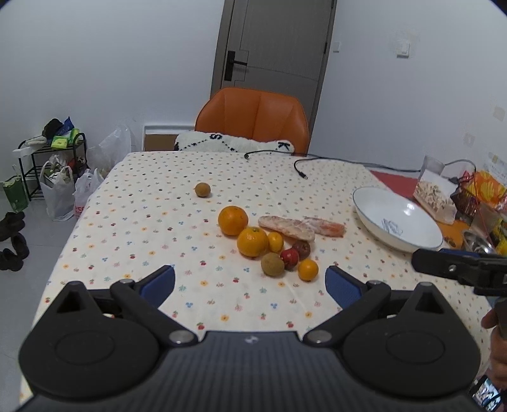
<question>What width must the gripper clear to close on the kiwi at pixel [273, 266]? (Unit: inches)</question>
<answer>Around 1.1 inches across.</answer>
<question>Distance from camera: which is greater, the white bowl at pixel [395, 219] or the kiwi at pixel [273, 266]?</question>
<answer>That would be the white bowl.</answer>
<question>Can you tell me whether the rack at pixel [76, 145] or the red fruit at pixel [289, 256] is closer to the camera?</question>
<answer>The red fruit sits closer.</answer>
